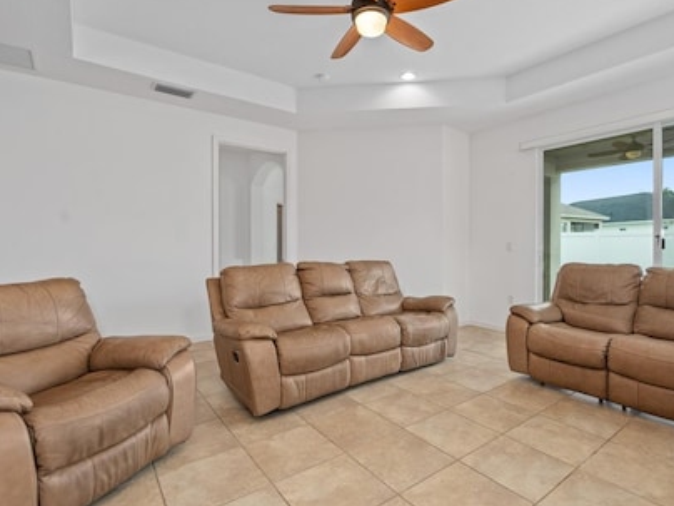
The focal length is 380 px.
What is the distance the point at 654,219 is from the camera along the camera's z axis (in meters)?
3.31

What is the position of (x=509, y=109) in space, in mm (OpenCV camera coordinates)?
(1988, -1633, 4082)

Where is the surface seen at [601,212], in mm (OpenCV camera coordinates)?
(2911, -438, 3832)

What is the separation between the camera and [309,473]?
6.19 ft

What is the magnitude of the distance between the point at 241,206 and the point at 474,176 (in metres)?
3.82

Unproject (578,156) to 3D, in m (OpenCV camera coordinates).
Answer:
(2.78, -1.11, 4.03)

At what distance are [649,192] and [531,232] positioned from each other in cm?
122

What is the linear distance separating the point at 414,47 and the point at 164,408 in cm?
275

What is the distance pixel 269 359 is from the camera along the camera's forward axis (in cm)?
247

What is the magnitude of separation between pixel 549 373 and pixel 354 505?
6.17 feet

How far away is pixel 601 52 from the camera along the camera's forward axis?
10.1 feet

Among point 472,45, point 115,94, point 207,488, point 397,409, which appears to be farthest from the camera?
point 115,94

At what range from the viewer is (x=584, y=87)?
3414 mm

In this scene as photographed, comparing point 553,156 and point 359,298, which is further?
point 553,156

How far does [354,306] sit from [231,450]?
161cm

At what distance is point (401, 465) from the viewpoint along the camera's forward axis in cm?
190

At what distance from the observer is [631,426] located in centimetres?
215

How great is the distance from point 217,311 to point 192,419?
97 cm

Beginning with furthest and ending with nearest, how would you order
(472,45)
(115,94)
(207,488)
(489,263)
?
1. (489,263)
2. (115,94)
3. (472,45)
4. (207,488)

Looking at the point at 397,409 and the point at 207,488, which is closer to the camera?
the point at 207,488

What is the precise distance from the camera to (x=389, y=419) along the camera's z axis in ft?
7.85

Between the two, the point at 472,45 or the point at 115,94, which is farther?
the point at 115,94

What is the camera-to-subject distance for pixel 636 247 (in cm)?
349
